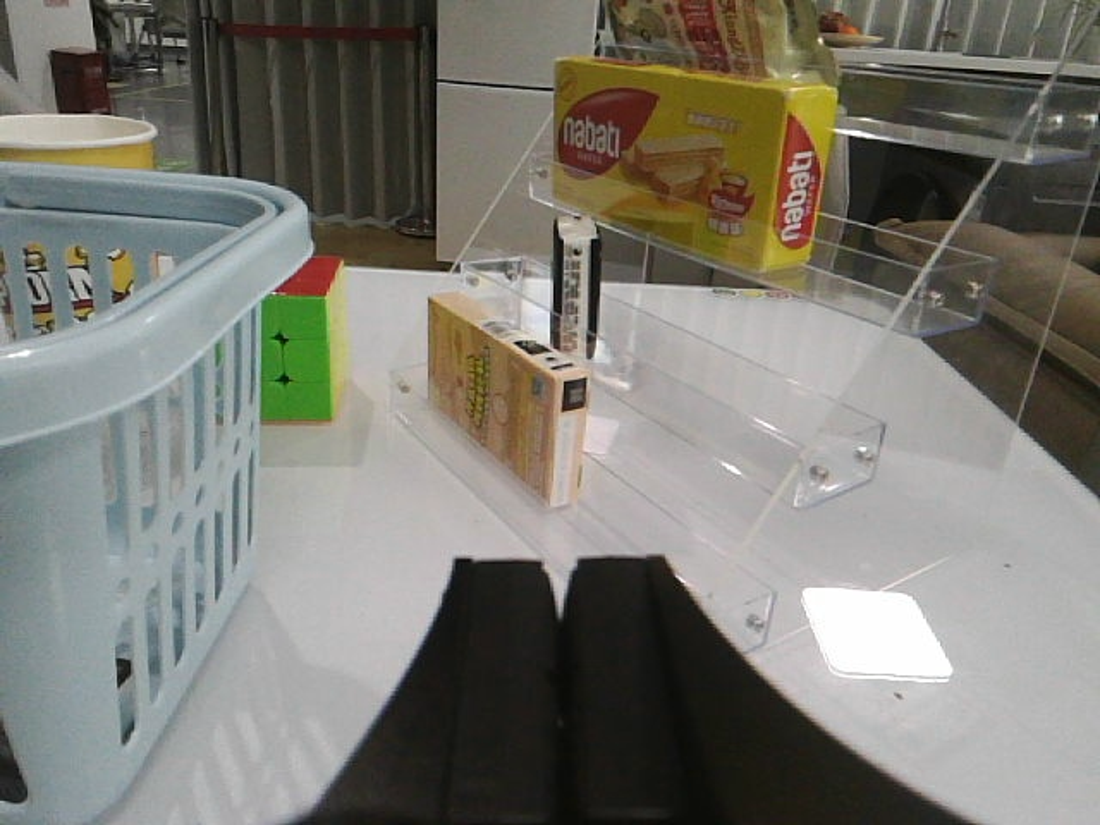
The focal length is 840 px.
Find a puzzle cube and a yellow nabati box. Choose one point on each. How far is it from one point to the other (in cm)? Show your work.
Puzzle cube: pixel (303, 360), depth ≈ 55.0 cm
Yellow nabati box: pixel (705, 162), depth ≈ 45.4 cm
Gap across the image ≈ 26.3 cm
Depth gap = 55.0 − 45.4 = 9.6 cm
Straight-line distance = √(gap across the image² + depth gap²) = √(26.3² + 9.6²) = 28.0 cm
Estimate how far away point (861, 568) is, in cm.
45.9
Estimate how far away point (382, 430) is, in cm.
56.9
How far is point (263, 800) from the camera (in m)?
0.307
